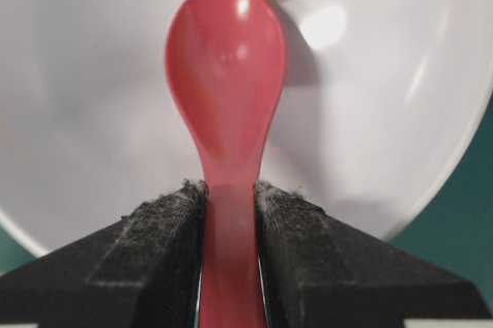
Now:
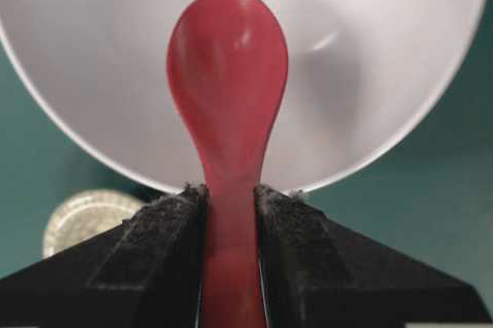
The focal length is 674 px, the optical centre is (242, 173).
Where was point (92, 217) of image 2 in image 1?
out of view
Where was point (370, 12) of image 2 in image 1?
[348, 149]
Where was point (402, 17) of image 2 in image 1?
[384, 153]
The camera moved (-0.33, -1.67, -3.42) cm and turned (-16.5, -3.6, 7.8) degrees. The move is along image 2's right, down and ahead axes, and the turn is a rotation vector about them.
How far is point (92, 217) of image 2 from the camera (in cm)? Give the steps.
Same point in image 1: out of view, so can't triangulate
Estimated depth ≈ 27.8 cm
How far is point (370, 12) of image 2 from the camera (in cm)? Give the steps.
Same point in image 1: (348, 149)
Lens distortion: small
Without the rotation = (348, 149) rotated by (16.5, 3.6, -7.8) degrees = (381, -73)
Parallax in y = -73 − 12 = -85 px
Pixels from centre = -73 − 173 = -246 px
Depth = (focal length × move down − pixels from centre × move ahead) / parallax = (674 × (-1.67) − (-246) × (-3.42)) / (-85) = (-1125.58 − 841.32) / (-85) = -1966.9 / (-85) = 23.1 cm
